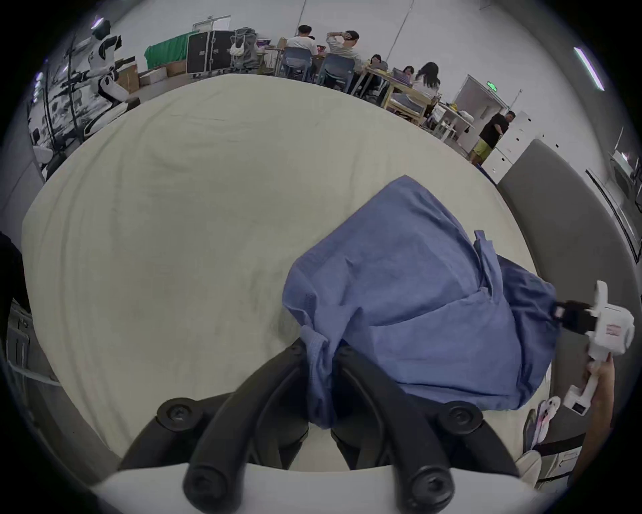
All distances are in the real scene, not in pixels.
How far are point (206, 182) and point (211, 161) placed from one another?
0.191 ft

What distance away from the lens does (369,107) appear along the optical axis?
2.454 ft

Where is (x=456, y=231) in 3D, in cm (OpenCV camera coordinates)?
(22.8, -4.4, 26.6)

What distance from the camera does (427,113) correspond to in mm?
2694

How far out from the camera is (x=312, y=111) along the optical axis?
19.45 inches

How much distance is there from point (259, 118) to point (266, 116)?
32 mm

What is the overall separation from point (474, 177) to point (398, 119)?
0.491m

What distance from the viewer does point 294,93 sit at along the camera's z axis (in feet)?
1.963

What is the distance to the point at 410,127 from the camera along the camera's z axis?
75.6 centimetres

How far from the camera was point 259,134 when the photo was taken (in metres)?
0.344

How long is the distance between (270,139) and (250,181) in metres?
0.149

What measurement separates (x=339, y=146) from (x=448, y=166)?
516 mm

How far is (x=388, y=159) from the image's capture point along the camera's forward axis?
42.1 cm

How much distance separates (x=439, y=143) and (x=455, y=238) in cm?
93.9

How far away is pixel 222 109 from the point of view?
39.5cm

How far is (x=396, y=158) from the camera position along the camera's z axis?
442mm

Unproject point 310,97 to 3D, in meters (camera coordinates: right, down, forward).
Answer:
(-0.045, -0.672, 0.609)

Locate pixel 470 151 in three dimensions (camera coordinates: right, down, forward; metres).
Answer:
(4.586, -3.282, 4.034)
